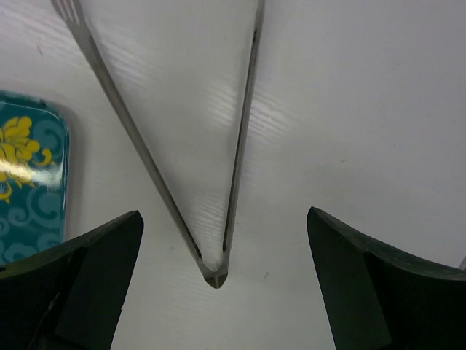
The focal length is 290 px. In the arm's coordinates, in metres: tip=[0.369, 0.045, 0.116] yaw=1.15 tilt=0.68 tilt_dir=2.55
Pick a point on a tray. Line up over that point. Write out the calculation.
Tray: at (33, 182)
Where the gripper would land: (213, 178)
Offset right in the picture ≈ -0.137 m
Offset up in the picture ≈ 0.003 m
Picture right, in the arm's axes = (cos(yaw), sin(yaw)) = (cos(1.15), sin(1.15)) = (0.408, 0.913)
Picture up, in the arm's axes = (-sin(yaw), cos(yaw)) = (-0.913, 0.408)
Move = offset right × picture right + offset up × picture up = -0.137 × (0.408, 0.913) + 0.003 × (-0.913, 0.408) = (-0.059, -0.124) m
Goal = tip + move = (0.369, 0.045) + (-0.059, -0.124) = (0.310, -0.079) m
Distance to move = √((-0.059)² + (-0.124)²) = 0.137 m
Lined up already (within 0.02 m)? 0.137 ≥ 0.02, so no
